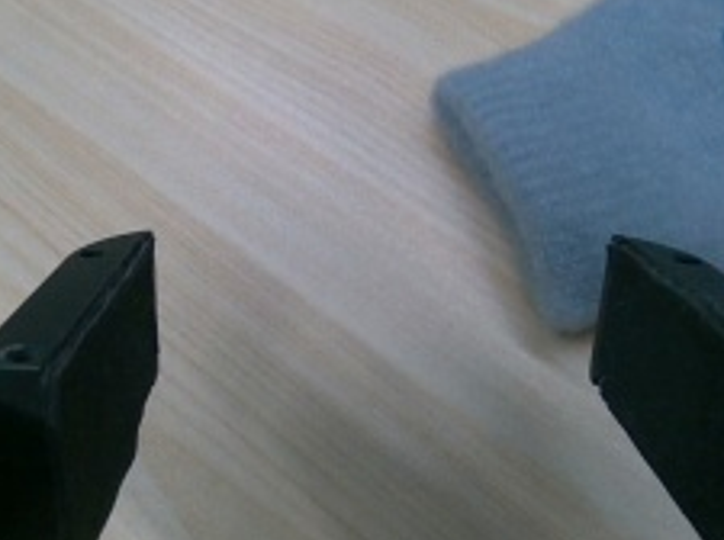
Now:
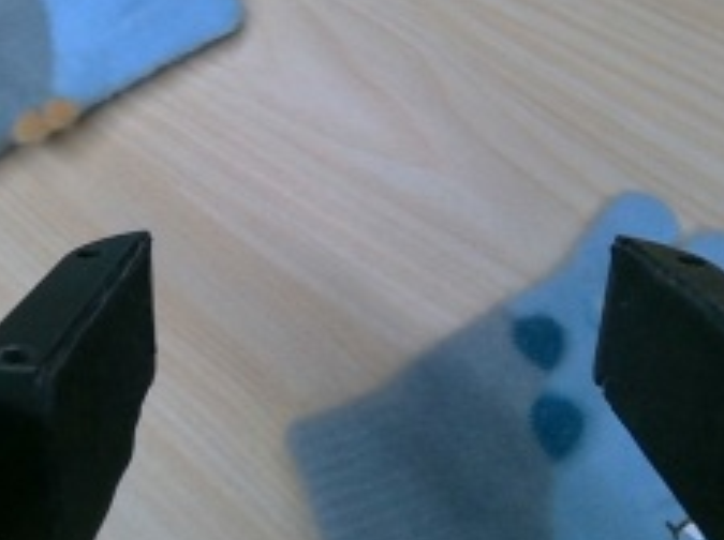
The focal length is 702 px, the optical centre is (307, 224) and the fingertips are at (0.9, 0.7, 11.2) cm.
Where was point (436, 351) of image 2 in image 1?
[597, 3]
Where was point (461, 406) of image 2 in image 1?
[639, 42]
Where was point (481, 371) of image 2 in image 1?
[656, 11]
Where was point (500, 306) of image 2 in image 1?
out of view
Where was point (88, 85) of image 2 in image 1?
out of view
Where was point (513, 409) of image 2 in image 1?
[701, 39]
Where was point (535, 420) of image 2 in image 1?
out of view
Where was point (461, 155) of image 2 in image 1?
out of view
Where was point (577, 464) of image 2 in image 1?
out of view
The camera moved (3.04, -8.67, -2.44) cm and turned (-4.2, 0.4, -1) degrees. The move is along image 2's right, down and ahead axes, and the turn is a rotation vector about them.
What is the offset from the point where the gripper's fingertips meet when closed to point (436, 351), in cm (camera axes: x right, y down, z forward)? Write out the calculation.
In image 1: (597, 3)
Lens distortion: small
With the camera's turn undone = (597, 3) rotated by (4.2, -0.4, 1) degrees = (603, -49)
Disparity in y = -49 - 351 = -400 px
Pixels from centre = -49 - 224 = -273 px
Depth = (focal length * move down - pixels from centre * move ahead) / disparity = (702 * (-8.67) - (-273) * (-2.44)) / (-400) = (-6086.34 - 666.12) / (-400) = -6752.46 / (-400) = 16.9 cm
Right of the camera = (x - centre x) * depth / focal length = (436 - 307) * 16.9 / 702 = 3.1 cm
Down from the camera = (y - centre y) * depth / focal length = (351 - 224) * 16.9 / 702 = 3.1 cm
From the fingertips = (right, down, depth) - fingertips = (3.1, 3.1, 16.9) - (0.9, 0.7, 11.2) = (2.2, 2.4, 5.7) cm
Between the fingers? no
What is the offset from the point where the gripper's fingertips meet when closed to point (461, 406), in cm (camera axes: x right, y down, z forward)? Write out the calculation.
In image 1: (639, 42)
Lens distortion: small
With the camera's turn undone = (639, 42) rotated by (4.2, -0.4, 1) degrees = (644, -7)
Disparity in y = -7 - 406 = -413 px
Pixels from centre = -7 - 224 = -231 px
Depth = (focal length * move down - pixels from centre * move ahead) / disparity = (702 * (-8.67) - (-231) * (-2.44)) / (-413) = (-6086.34 - 563.64) / (-413) = -6649.98 / (-413) = 16.1 cm
Right of the camera = (x - centre x) * depth / focal length = (461 - 307) * 16.1 / 702 = 3.5 cm
Down from the camera = (y - centre y) * depth / focal length = (406 - 224) * 16.1 / 702 = 4.2 cm
From the fingertips = (right, down, depth) - fingertips = (3.5, 4.2, 16.1) - (0.9, 0.7, 11.2) = (2.6, 3.5, 4.9) cm
Between the fingers? no
